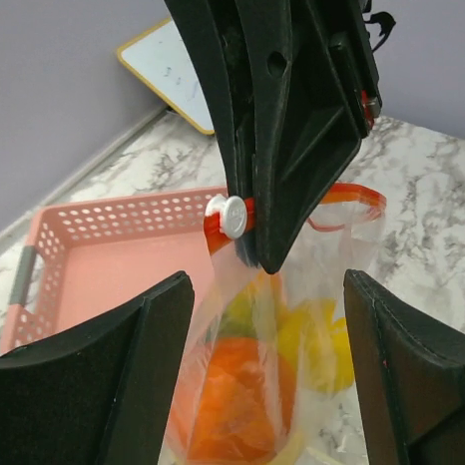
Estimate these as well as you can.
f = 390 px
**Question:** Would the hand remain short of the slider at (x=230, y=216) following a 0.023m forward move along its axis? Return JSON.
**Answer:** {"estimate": false}

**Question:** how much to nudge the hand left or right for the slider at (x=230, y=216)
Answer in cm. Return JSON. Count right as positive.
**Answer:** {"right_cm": -1.3}

